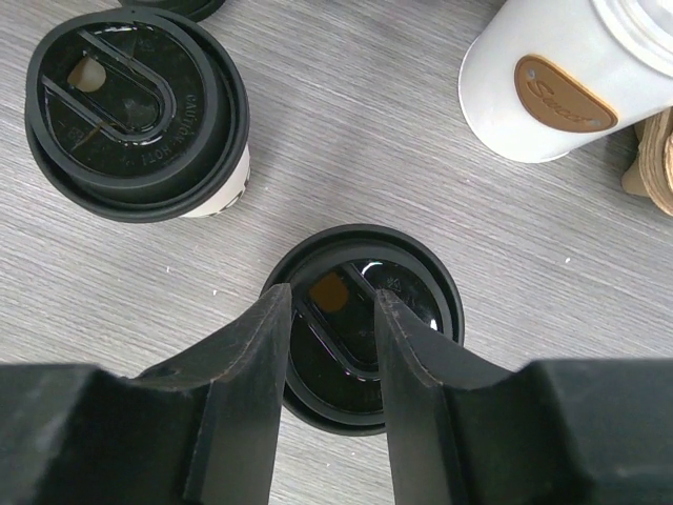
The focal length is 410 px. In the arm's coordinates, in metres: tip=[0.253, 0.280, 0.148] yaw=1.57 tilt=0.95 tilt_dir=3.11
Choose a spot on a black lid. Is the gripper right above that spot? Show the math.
Black lid: pixel (334, 270)
Going straight down, the gripper lands at: (329, 300)
Error right in the picture: about 0.002 m
Error up in the picture: about 0.011 m
Picture right, in the arm's axes = (cos(yaw), sin(yaw)) = (cos(1.57), sin(1.57)) = (0.001, 1.000)
Picture up, in the arm's axes = (-sin(yaw), cos(yaw)) = (-1.000, 0.001)
Move = error right * picture right + error up * picture up = 0.002 * (0.001, 1.000) + 0.011 * (-1.000, 0.001) = (-0.011, 0.002) m
New position = tip + move = (0.253, 0.280) + (-0.011, 0.002) = (0.242, 0.282) m
Distance to move = sqrt((-0.011)^2 + 0.002^2) = 0.011 m
Lined up (within 0.02 m)? 0.011 < 0.02, so yes
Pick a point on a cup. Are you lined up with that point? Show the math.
Cup: pixel (139, 116)
Going straight down, the gripper lands at: (329, 300)
Error right in the picture: about -0.075 m
Error up in the picture: about 0.071 m
Picture right, in the arm's axes = (cos(yaw), sin(yaw)) = (cos(1.57), sin(1.57)) = (0.001, 1.000)
Picture up, in the arm's axes = (-sin(yaw), cos(yaw)) = (-1.000, 0.001)
Move = error right * picture right + error up * picture up = -0.075 * (0.001, 1.000) + 0.071 * (-1.000, 0.001) = (-0.071, -0.075) m
New position = tip + move = (0.253, 0.280) + (-0.071, -0.075) = (0.182, 0.205) m
Distance to move = sqrt((-0.071)^2 + (-0.075)^2) = 0.103 m
Lined up (within 0.02 m)? 0.103 >= 0.02, so no
